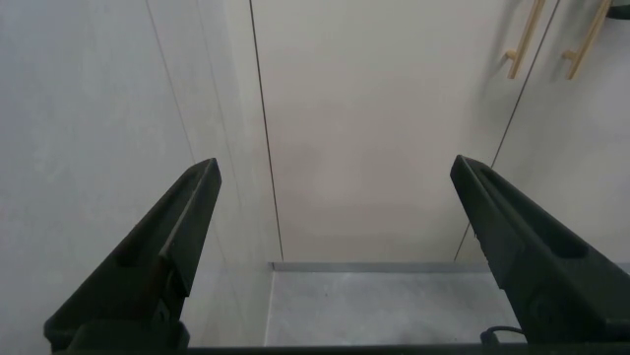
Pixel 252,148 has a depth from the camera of 20.9 inches.
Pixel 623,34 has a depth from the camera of 16.7 inches.
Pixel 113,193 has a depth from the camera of 7.1 inches.
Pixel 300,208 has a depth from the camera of 24.6 inches.
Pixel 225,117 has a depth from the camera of 15.3 inches.
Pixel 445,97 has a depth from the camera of 18.9 inches.
